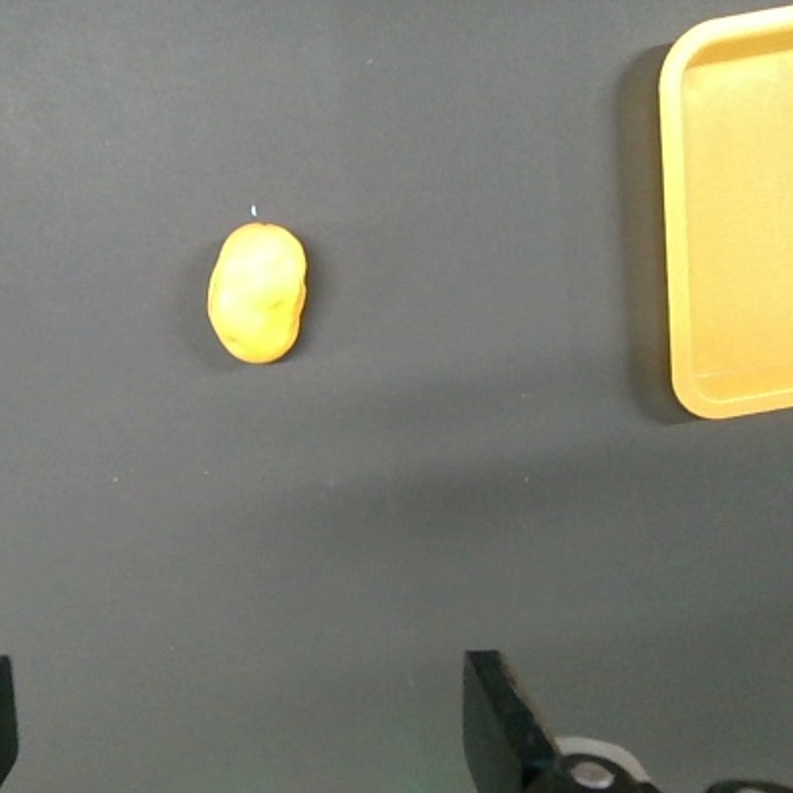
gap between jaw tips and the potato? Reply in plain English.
I estimate 347 millimetres.

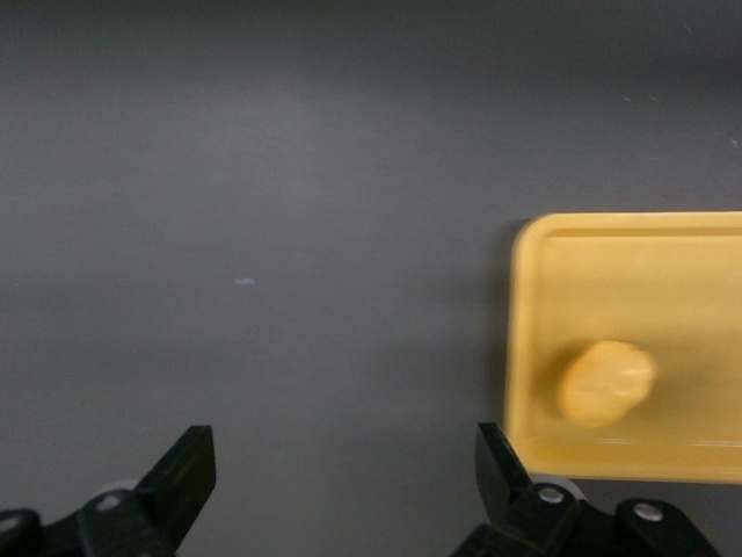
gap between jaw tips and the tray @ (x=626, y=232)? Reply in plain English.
I estimate 367 millimetres.

